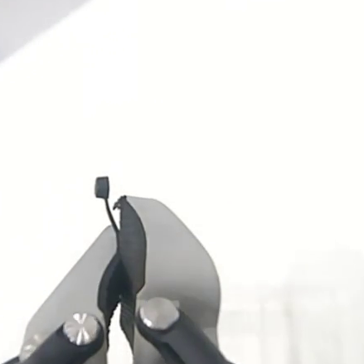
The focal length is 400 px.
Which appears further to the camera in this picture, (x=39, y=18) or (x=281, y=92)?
(x=39, y=18)

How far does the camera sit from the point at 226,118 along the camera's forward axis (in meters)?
0.31

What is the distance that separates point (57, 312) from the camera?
3.34 inches

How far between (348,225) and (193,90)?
0.558ft

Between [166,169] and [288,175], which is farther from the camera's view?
[166,169]

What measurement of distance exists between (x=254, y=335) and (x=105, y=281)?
167 mm

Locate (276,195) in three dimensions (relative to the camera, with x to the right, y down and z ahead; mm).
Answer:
(63, 12, 265)

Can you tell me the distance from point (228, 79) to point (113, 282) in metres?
0.25

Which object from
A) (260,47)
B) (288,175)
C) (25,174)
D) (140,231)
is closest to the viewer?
(140,231)

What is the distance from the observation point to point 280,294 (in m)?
0.24

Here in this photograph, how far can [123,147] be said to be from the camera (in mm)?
359

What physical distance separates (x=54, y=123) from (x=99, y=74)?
7.7cm

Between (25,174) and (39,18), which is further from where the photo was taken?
(39,18)

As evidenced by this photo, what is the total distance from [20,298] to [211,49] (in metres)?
0.30

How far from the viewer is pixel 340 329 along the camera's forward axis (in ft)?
0.70

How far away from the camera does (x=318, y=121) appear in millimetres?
271

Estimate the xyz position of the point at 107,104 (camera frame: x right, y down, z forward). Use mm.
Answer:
(-77, -76, 391)

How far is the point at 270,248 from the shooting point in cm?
25.2

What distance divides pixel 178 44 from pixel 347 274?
249mm

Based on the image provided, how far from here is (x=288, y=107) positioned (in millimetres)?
287

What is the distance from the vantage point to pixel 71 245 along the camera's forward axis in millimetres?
348

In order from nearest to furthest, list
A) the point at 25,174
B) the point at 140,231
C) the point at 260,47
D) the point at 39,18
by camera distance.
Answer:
the point at 140,231
the point at 260,47
the point at 25,174
the point at 39,18

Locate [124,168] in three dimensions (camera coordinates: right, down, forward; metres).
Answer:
(-0.054, -0.010, 0.350)
